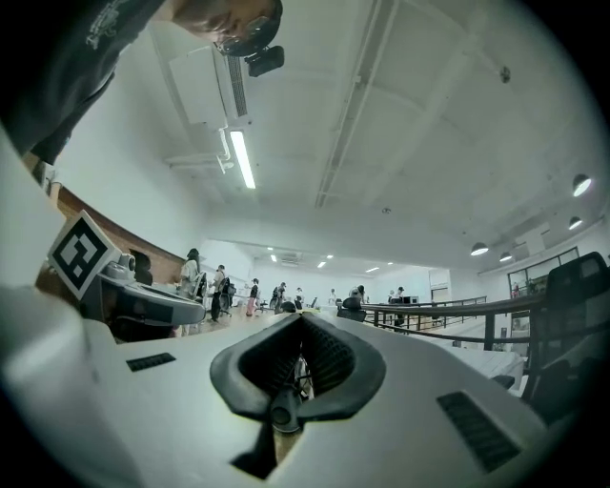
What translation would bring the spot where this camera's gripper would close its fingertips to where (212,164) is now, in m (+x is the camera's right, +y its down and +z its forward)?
(-1.712, -1.496, 2.141)

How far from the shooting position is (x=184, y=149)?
219.8 cm

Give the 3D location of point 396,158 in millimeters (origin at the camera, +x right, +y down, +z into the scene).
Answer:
(1833, -1646, 2352)

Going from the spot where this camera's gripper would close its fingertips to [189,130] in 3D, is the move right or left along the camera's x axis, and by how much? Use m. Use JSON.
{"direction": "left", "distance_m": 2.123}

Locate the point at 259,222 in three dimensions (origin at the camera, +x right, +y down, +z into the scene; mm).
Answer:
(-1179, -502, 3740)

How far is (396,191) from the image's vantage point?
3.079 meters

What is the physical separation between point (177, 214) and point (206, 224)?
99.4 centimetres

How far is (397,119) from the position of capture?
167.6 centimetres

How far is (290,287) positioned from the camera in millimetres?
5030

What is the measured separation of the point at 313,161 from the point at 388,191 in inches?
78.47

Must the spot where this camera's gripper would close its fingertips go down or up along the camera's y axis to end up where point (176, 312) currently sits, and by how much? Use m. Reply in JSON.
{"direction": "down", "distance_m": 0.026}

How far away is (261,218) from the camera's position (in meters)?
3.771

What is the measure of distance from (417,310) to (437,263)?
13.572 feet

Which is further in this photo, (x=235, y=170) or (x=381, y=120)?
(x=235, y=170)

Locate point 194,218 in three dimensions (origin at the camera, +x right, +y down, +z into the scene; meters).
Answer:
(-2.856, -0.593, 3.236)

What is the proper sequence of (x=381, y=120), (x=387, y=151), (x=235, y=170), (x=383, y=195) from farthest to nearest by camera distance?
(x=383, y=195) > (x=235, y=170) > (x=387, y=151) > (x=381, y=120)

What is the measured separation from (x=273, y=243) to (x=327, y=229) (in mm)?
1469

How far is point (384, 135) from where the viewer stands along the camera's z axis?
200.4cm

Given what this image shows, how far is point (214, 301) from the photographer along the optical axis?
358.7 centimetres

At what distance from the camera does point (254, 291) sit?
4837 mm

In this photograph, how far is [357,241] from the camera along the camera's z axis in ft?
12.299

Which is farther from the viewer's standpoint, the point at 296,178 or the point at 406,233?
the point at 406,233

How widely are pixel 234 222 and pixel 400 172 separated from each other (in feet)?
13.927

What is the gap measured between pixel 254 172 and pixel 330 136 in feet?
5.878

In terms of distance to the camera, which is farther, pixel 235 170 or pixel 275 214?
pixel 275 214

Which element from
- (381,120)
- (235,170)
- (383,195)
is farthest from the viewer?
(383,195)

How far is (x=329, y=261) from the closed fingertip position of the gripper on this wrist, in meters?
5.142
